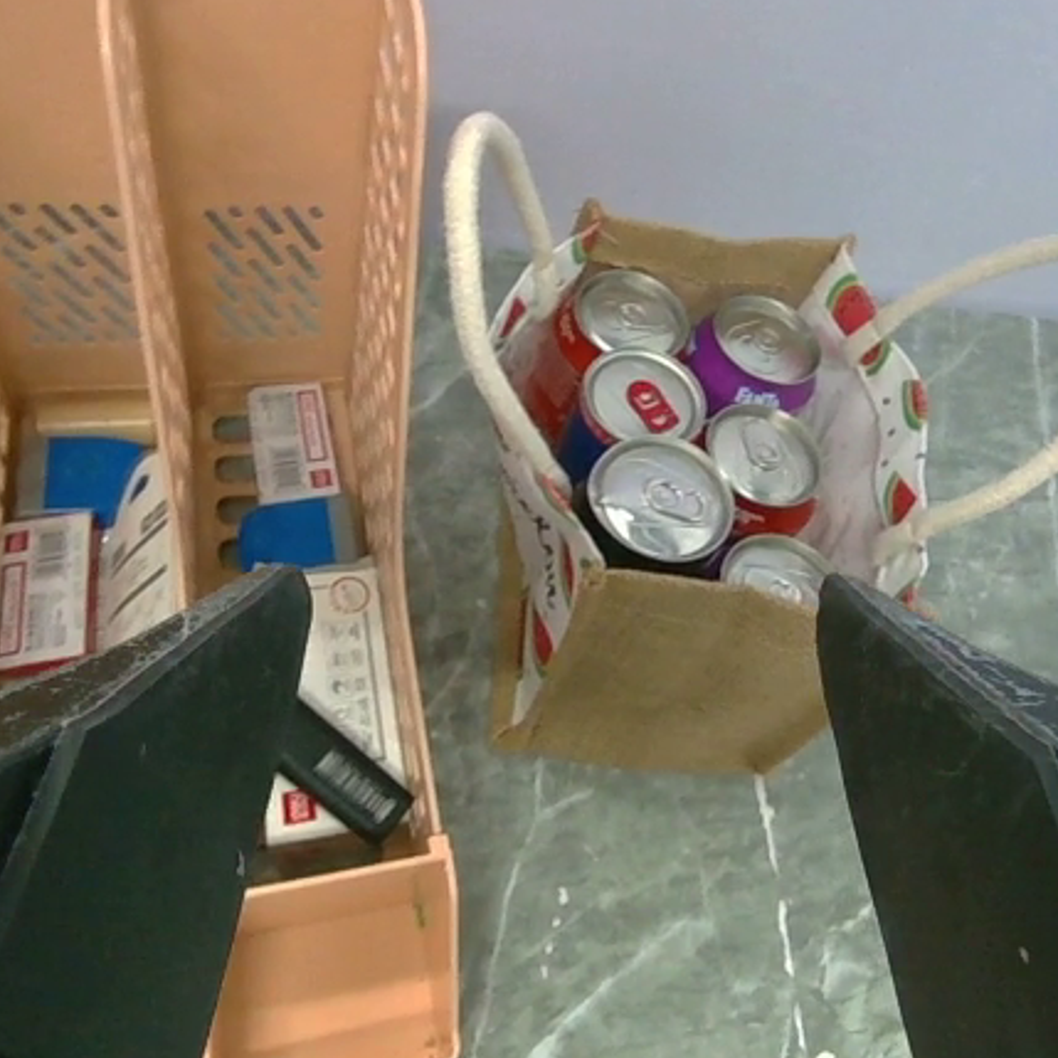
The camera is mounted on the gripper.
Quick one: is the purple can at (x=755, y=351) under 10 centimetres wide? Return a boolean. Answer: True
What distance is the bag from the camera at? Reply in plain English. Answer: The distance from the camera to the bag is 37.0 centimetres.
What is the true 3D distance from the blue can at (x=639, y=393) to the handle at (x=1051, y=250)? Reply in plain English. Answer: The distance of the blue can at (x=639, y=393) from the handle at (x=1051, y=250) is about 16.8 centimetres.
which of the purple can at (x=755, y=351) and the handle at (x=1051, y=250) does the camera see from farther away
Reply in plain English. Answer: For the purple can at (x=755, y=351) versus the handle at (x=1051, y=250), the deeper object is the purple can.
